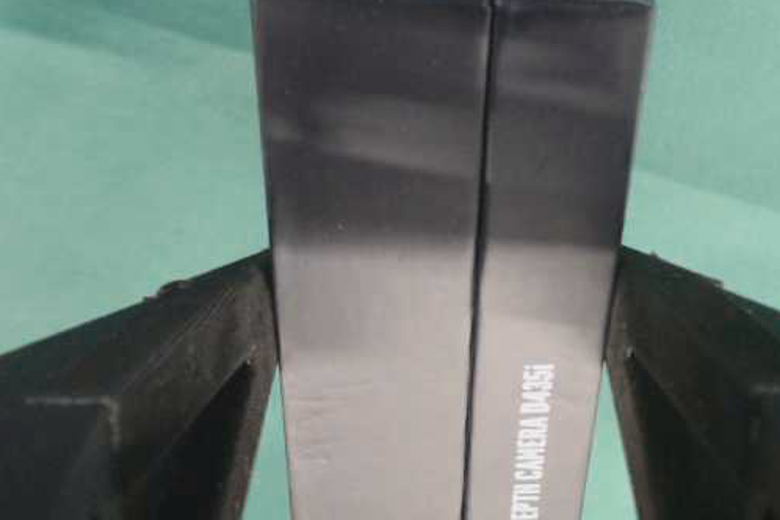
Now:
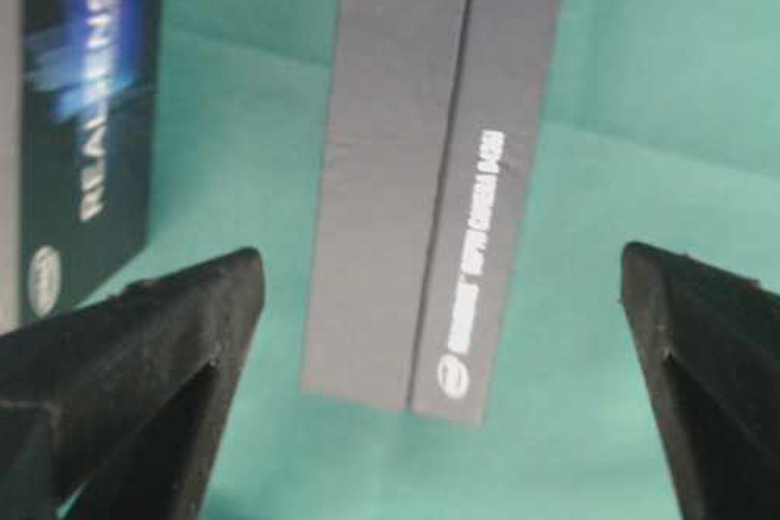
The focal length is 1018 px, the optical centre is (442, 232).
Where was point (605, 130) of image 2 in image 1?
[637, 166]
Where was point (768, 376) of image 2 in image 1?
on the gripper
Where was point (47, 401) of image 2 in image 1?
on the gripper
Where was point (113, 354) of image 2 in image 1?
on the gripper
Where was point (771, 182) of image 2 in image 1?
out of view
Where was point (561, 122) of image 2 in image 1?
hidden
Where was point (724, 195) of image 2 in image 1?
[764, 240]
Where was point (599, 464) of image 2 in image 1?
out of view
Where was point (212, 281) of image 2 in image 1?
on the gripper
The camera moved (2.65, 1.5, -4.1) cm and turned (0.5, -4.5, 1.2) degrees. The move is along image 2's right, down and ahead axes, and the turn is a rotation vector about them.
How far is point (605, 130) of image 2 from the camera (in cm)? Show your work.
In image 1: (637, 166)
Lens distortion: small
Without the rotation = (637, 166) rotated by (-0.5, 4.5, -1.2) degrees = (720, 169)
Disparity in x = 720 − 605 = 115 px
Pixels from centre = 720 − 442 = 278 px
Depth = (focal length × move right − pixels from centre × move ahead) / disparity = (1018 × 2.65 − 278 × (-4.1)) / 115 = (2697.7 − (-1139.8)) / 115 = 3837.5 / 115 = 33.4 cm
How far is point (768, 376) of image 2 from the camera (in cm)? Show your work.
In image 1: it moves with the camera, so can't triangulate
Depth by eye ≈ 10.6 cm
